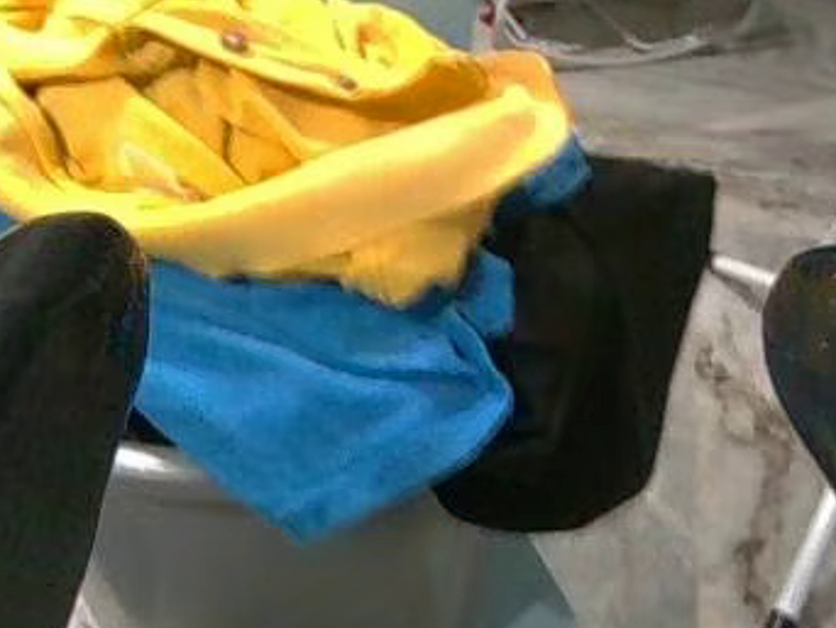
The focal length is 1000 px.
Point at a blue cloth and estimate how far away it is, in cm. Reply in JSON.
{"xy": [326, 399], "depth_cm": 36.6}
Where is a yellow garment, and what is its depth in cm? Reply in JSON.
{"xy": [282, 130], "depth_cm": 40.9}
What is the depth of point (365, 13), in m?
0.48
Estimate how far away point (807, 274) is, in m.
0.09
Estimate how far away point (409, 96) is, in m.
0.41
